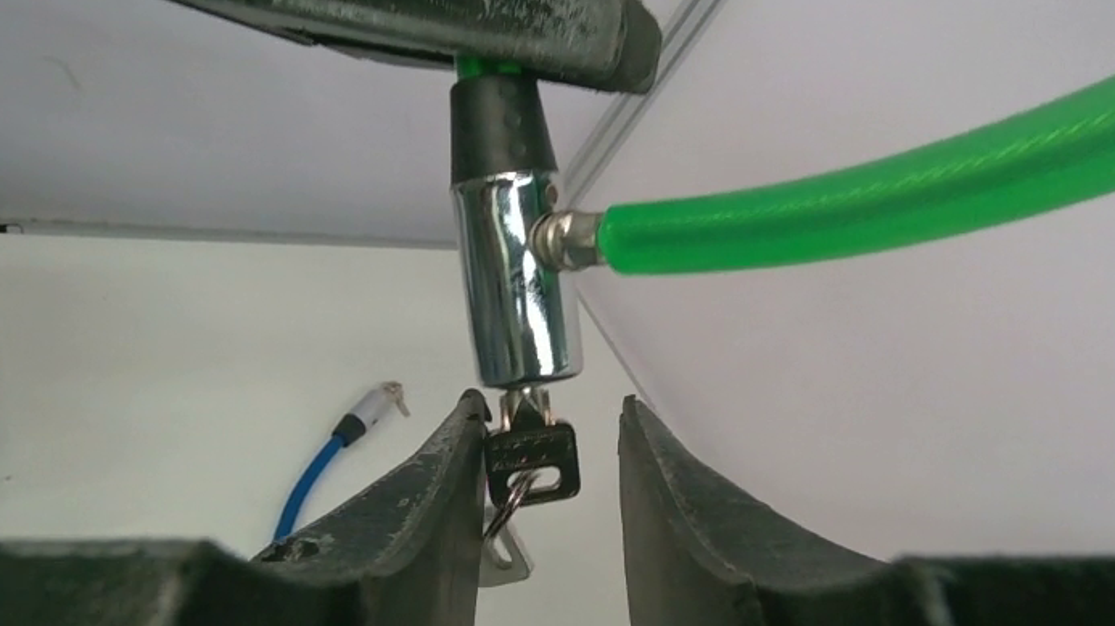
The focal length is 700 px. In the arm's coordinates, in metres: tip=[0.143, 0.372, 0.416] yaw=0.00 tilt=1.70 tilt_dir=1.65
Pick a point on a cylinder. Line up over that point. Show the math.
Cylinder: at (515, 277)
Where the gripper would land: below the picture
Error right in the picture ~ -0.024 m
Error up in the picture ~ 0.002 m
Picture right, in the arm's axes = (cos(yaw), sin(yaw)) = (cos(0.00), sin(0.00)) = (1.000, 0.000)
Picture up, in the arm's axes = (-sin(yaw), cos(yaw)) = (0.000, 1.000)
Move = error right * picture right + error up * picture up = -0.024 * (1.000, 0.000) + 0.002 * (0.000, 1.000) = (-0.024, 0.002) m
Goal = tip + move = (0.143, 0.372) + (-0.024, 0.002) = (0.119, 0.374) m
Length of the move = sqrt((-0.024)**2 + 0.002**2) = 0.024 m
Lined up already (within 0.02 m)? 0.024 >= 0.02, so no
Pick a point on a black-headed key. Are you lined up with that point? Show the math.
Black-headed key: at (531, 462)
Where the gripper would land: below the picture
Error right in the picture ~ -0.006 m
Error up in the picture ~ -0.017 m (measured in the arm's xy plane; from this camera angle, the point appears above the landing spot)
Picture right, in the arm's axes = (cos(yaw), sin(yaw)) = (cos(0.00), sin(0.00)) = (1.000, 0.000)
Picture up, in the arm's axes = (-sin(yaw), cos(yaw)) = (0.000, 1.000)
Move = error right * picture right + error up * picture up = -0.006 * (1.000, 0.000) + (-0.017) * (0.000, 1.000) = (-0.006, -0.017) m
Goal = tip + move = (0.143, 0.372) + (-0.006, -0.017) = (0.137, 0.355) m
Length of the move = sqrt((-0.006)**2 + (-0.017)**2) = 0.018 m
Lined up (within 0.02 m)? 0.018 < 0.02, so yes
